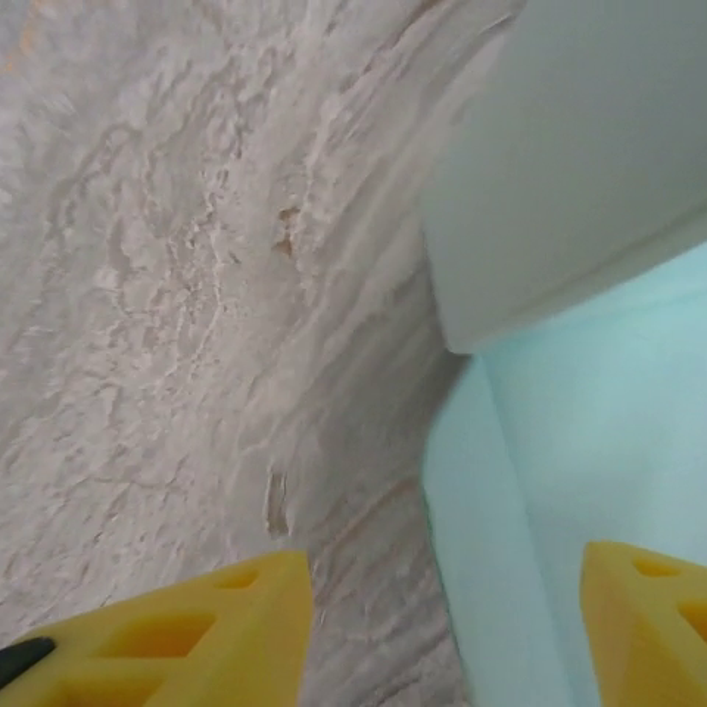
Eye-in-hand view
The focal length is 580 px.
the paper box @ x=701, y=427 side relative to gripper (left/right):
right
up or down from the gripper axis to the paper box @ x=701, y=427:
down
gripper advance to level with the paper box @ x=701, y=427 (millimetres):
99
